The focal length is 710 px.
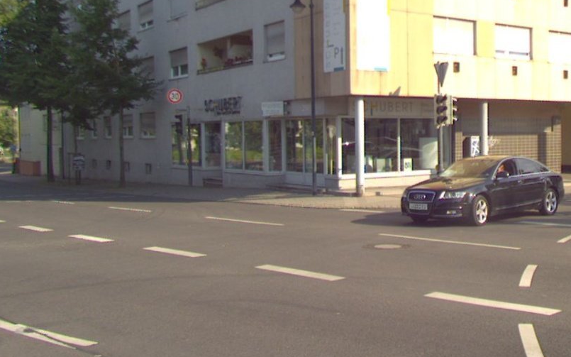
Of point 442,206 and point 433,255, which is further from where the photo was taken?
point 442,206

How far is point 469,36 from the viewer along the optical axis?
23.7 m

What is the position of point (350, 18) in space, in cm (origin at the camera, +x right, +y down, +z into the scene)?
(198, -470, 2115)

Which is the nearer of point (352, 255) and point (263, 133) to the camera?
point (352, 255)

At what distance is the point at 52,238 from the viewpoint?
47.0ft

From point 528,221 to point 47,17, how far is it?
123 feet

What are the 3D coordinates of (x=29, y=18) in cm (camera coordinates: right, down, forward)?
(-1473, -919, 4440)

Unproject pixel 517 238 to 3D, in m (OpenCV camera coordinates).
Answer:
(4.03, 1.02, 11.91)

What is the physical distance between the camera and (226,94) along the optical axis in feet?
96.3

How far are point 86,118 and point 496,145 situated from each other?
24.3m

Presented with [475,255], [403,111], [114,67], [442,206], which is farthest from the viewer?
[114,67]

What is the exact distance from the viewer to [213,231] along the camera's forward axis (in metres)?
14.5

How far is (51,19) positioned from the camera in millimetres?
45592

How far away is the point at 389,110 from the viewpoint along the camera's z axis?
2423 centimetres

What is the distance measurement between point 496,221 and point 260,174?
43.9 feet

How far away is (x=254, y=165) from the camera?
3064 cm

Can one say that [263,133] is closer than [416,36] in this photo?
No

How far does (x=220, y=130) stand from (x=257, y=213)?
13.5 meters

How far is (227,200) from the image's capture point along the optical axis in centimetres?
2457

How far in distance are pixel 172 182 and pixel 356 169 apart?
15.4 m

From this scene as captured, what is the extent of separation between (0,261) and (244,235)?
4.01m

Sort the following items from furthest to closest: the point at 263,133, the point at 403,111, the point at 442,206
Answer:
the point at 263,133, the point at 403,111, the point at 442,206

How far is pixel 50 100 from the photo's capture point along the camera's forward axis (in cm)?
4101
